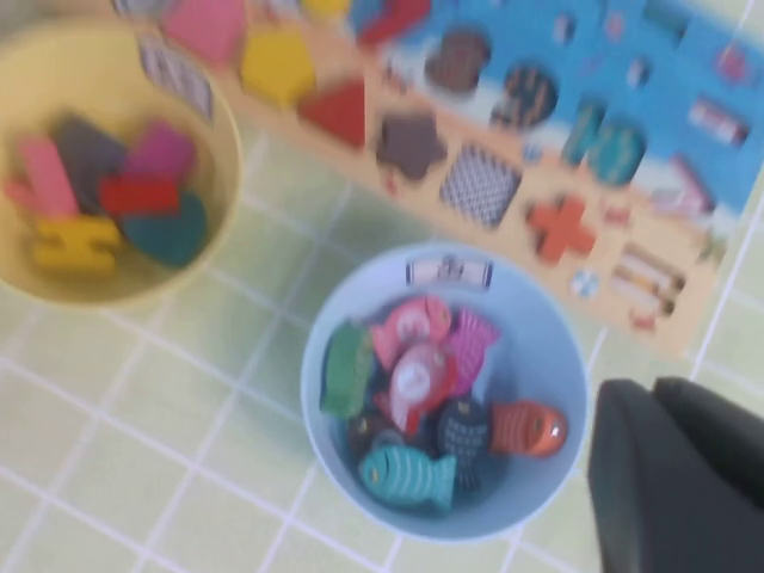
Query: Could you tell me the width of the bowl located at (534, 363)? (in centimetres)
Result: 11.9 cm
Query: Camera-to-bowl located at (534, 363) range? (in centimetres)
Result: 32.9 cm
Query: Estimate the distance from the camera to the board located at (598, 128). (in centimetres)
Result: 37.3 cm
